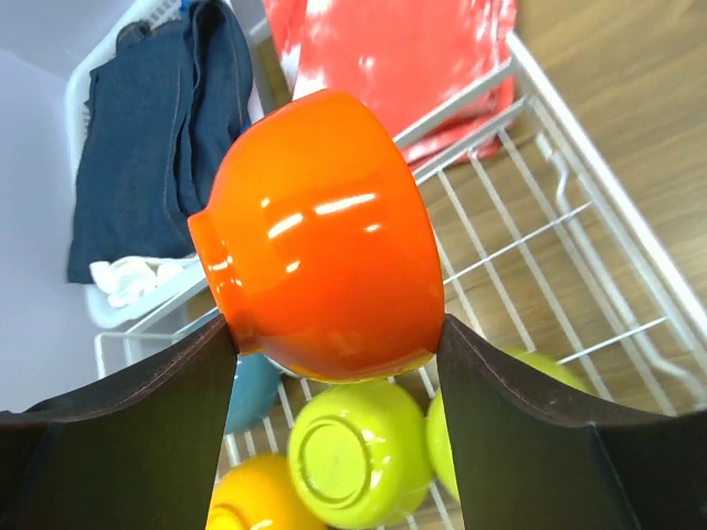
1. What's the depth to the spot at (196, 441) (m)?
0.107 metres
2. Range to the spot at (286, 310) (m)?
0.121 metres
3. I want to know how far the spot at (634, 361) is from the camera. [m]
0.299 metres
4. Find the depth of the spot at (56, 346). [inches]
17.0 inches
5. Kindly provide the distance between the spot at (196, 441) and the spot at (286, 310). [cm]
4.0 centimetres
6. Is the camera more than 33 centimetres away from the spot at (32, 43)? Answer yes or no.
Yes
